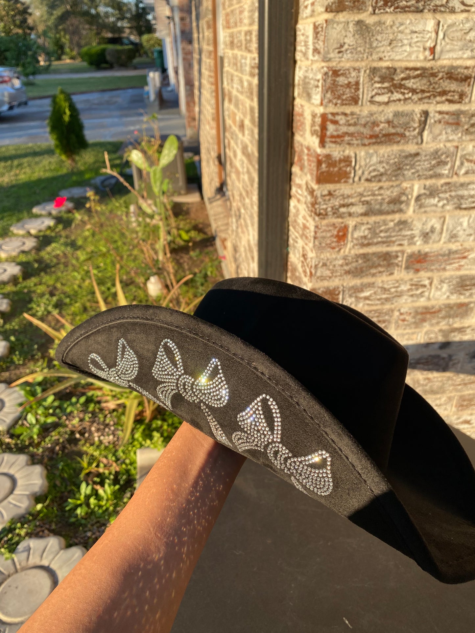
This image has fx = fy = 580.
Tell me: the spot at (300, 312) or the spot at (323, 128), which is nearer the camera?
A) the spot at (300, 312) B) the spot at (323, 128)

A

Tell me: the hat crown at pixel (320, 351) or the spot at (463, 141), which is nearer the camera?
A) the spot at (463, 141) B) the hat crown at pixel (320, 351)

B

Tell me: the rhinestone embellishment at pixel (218, 397) or the spot at (395, 163), which is nearer the camera?
A) the spot at (395, 163) B) the rhinestone embellishment at pixel (218, 397)

B

If I drew a straight line from the spot at (463, 141) to the rhinestone embellishment at pixel (218, 397), how long would it be?
A) 69.6 cm B) 40.8 cm

B

